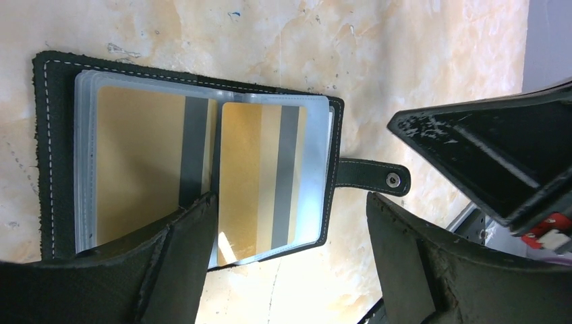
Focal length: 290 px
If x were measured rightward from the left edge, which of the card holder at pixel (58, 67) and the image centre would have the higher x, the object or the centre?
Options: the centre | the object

the centre

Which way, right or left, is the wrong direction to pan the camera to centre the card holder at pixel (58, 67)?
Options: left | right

right

